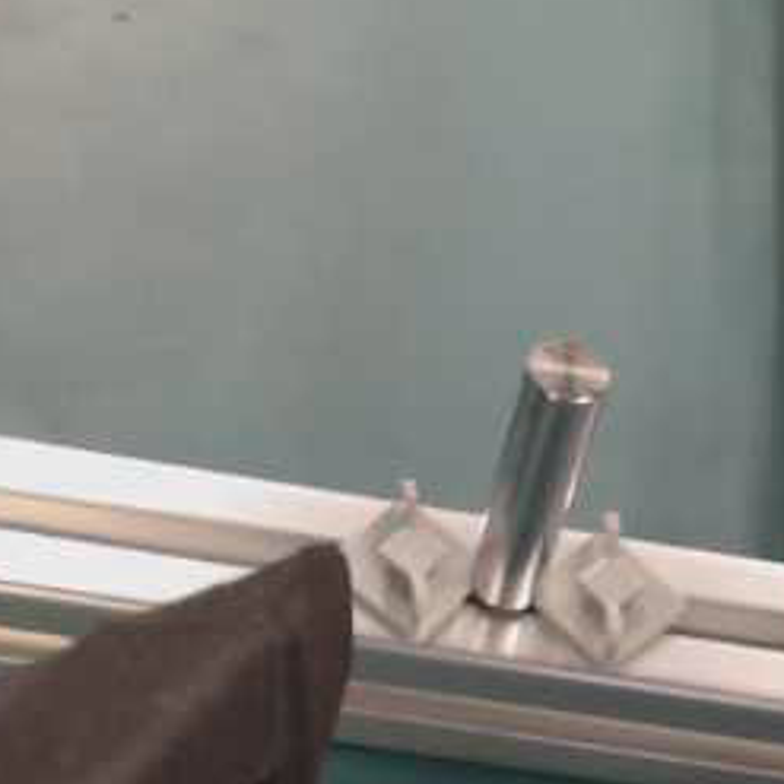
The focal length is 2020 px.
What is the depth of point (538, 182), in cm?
43.0
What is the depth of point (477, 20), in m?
0.460
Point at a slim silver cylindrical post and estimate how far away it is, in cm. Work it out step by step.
Location: (563, 382)
Opposite edges: (501, 464), (576, 488)
Size in the image = √((576 − 501)² + (488 − 464)²) = 79 px
Real size ≈ 1.2 cm
Distance = focal length × real size / size in the image = 2020 × 1.2 / 79 = 30.7 cm
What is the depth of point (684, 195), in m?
0.438
